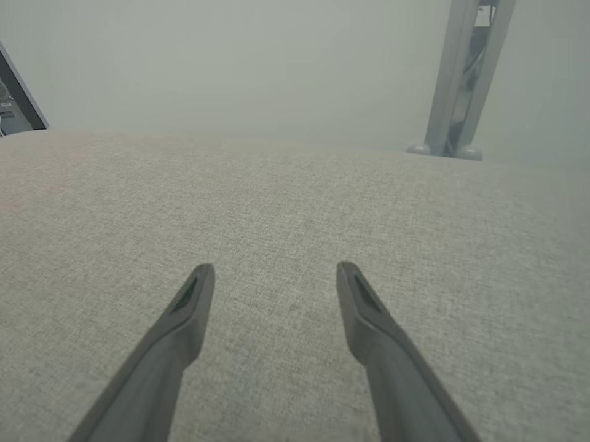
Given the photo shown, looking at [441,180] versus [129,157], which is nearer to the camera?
[441,180]

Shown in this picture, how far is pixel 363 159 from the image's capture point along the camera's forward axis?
0.257 metres

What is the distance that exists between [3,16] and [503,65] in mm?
1011

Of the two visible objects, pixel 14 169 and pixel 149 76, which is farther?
pixel 149 76

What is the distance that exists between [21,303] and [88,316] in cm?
4.6

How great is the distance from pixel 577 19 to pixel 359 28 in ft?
0.848

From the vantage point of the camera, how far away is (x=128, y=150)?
31.0 cm

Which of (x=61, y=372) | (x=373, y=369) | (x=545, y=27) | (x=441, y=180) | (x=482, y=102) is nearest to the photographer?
(x=373, y=369)

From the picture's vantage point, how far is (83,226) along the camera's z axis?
0.195 metres

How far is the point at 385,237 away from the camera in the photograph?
16.7 cm

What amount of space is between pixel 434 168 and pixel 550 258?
0.340 feet

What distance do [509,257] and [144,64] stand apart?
706 mm

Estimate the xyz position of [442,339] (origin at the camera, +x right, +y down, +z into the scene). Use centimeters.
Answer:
(5.6, 4.5, 11.6)

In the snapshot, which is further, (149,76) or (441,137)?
(149,76)

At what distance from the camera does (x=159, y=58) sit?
0.597 meters

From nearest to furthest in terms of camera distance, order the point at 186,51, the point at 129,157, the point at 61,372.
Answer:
the point at 61,372 → the point at 129,157 → the point at 186,51

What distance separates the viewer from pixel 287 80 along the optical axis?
543mm

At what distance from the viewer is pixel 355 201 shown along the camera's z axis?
199 mm

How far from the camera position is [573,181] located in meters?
0.211

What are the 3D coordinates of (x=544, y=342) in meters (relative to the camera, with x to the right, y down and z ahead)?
(0.093, 0.045, 0.114)

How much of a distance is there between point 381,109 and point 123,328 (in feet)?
1.651

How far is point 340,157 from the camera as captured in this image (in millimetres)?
265

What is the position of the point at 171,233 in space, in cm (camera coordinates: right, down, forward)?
(-7.6, 0.8, 18.1)
